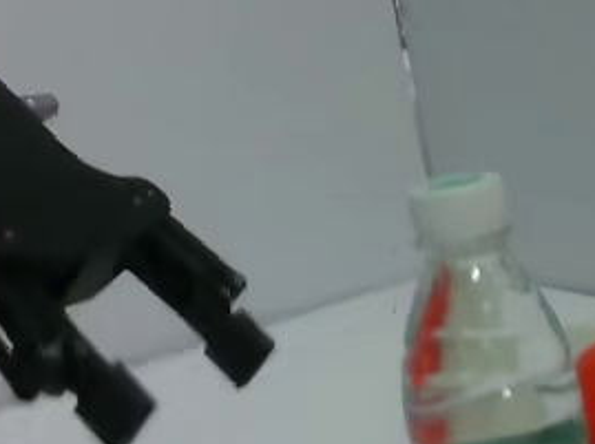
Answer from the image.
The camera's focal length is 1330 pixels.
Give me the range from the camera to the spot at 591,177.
90.4 cm
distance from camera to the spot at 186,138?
100.9 cm
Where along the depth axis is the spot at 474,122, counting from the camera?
101.5 cm
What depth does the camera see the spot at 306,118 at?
104.5 cm
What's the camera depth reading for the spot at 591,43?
86.3 cm
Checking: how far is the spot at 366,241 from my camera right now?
107.8 cm
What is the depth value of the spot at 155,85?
99.5 cm
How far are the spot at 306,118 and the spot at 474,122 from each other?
13.2 cm
